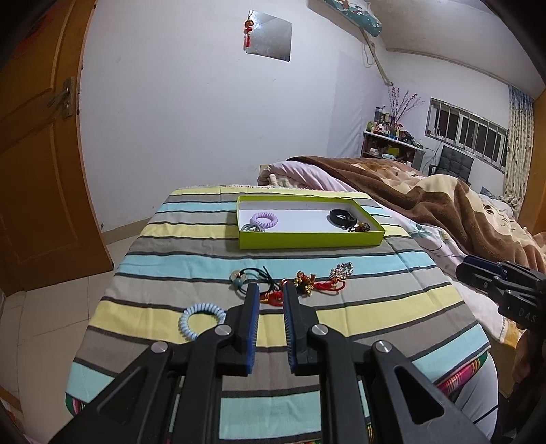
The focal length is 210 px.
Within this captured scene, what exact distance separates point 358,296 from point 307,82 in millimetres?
1775

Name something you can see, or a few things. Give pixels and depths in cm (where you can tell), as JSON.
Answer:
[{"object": "purple coil tie", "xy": [263, 218]}, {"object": "red knotted cord", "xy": [327, 286]}, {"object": "silver chain", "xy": [341, 269]}, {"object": "black band", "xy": [341, 216]}, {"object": "striped cloth", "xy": [341, 321], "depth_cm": 23.1}, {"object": "lime-green box", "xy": [309, 239], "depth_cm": 34.1}]

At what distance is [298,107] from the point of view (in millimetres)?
1486

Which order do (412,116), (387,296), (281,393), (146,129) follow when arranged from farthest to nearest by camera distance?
(412,116) → (146,129) → (387,296) → (281,393)

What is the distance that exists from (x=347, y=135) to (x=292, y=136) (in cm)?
82.5

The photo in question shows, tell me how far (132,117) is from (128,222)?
0.67 m

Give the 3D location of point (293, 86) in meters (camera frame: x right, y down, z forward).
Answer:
(0.192, -1.175, 1.356)

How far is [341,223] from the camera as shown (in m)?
0.42

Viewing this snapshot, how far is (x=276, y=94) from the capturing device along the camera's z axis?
131.8 cm

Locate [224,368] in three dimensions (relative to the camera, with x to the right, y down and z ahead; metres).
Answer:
(-0.016, 0.048, 0.064)

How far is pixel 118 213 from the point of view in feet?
3.56

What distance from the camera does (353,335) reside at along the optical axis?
0.695 feet

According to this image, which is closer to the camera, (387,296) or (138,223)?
(387,296)

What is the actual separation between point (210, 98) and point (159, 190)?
67.6cm

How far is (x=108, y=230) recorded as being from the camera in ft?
3.45

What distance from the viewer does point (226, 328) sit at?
0.251 feet

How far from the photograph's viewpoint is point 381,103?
83.00 inches

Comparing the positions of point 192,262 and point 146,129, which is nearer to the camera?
point 192,262
